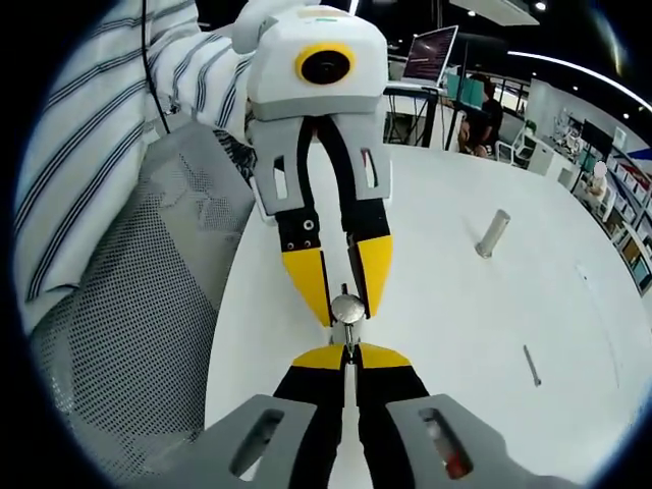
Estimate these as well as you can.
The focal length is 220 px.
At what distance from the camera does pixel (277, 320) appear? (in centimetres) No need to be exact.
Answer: 18 cm
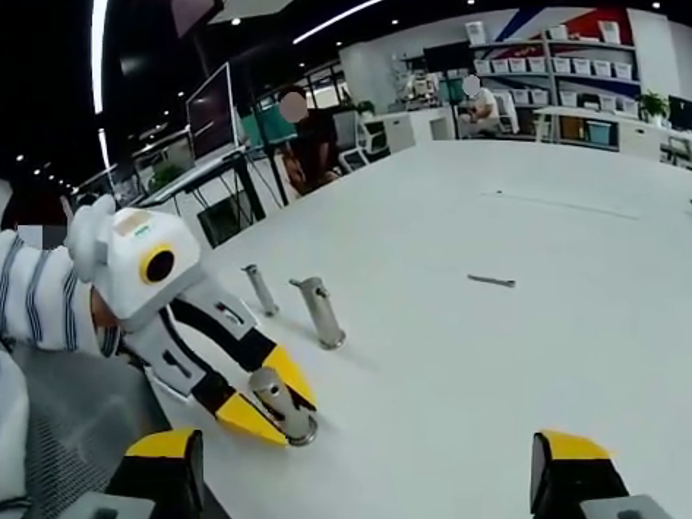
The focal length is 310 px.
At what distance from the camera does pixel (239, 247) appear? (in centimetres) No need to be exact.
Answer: 60 cm
